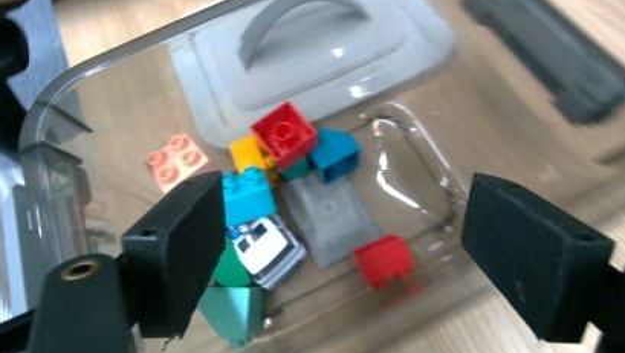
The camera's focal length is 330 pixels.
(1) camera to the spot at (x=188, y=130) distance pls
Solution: That's 284 mm.
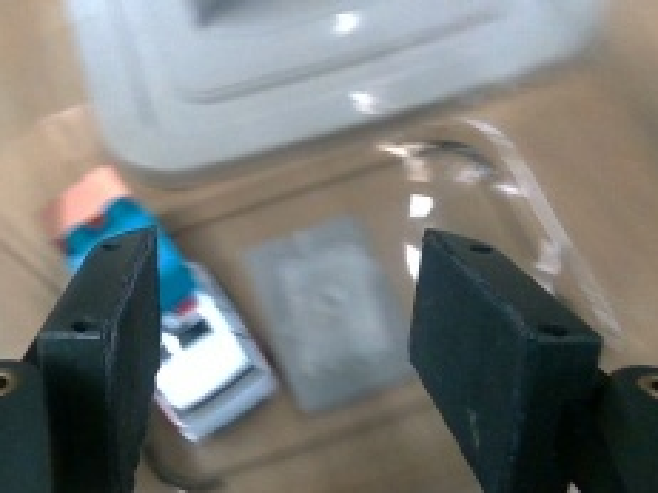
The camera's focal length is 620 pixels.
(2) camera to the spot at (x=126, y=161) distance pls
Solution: That's 263 mm.
